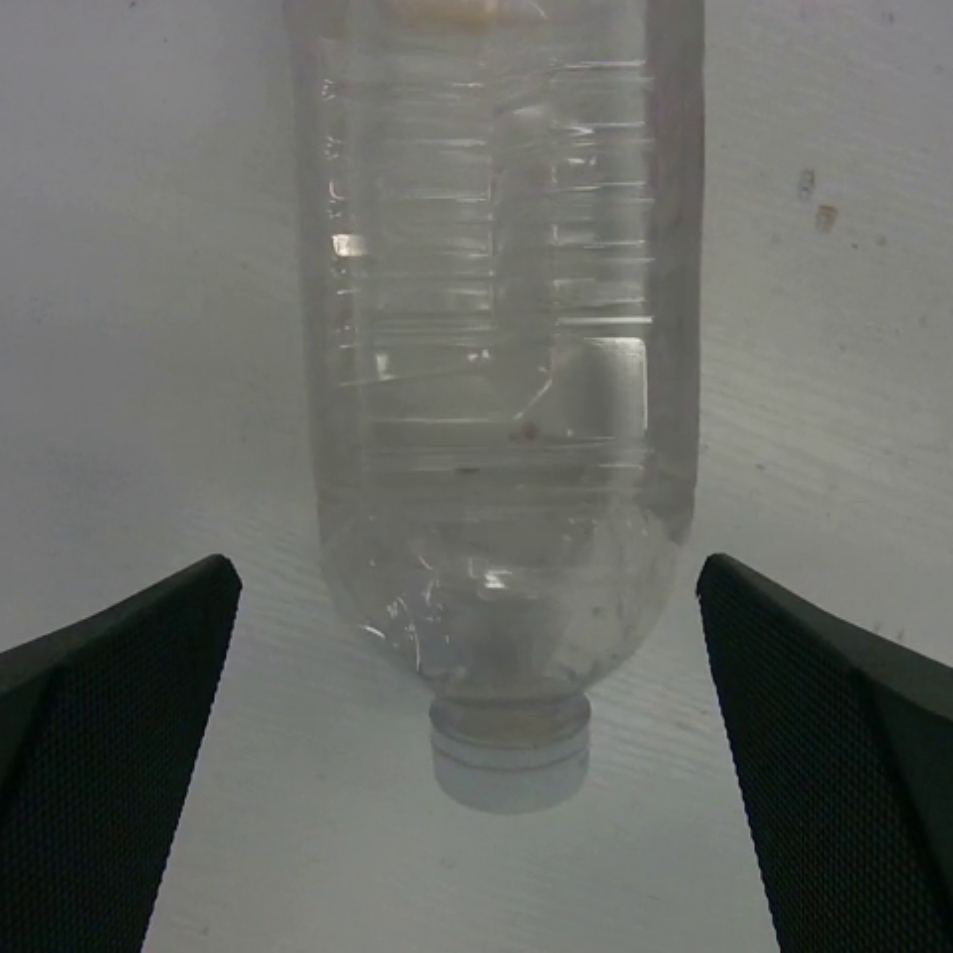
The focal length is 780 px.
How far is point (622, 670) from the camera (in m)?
0.232
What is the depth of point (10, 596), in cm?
22.3
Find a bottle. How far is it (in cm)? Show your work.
Pixel: (503, 149)
Edge pixels: (312, 406), (697, 406)
Size in pixels = 697 - 312 = 385 px
Physical size ≈ 10.9 cm
Distance from the camera = focal length * physical size / size in pixels = 780 * 10.9 / 385 = 22.1 cm
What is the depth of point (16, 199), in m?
0.208
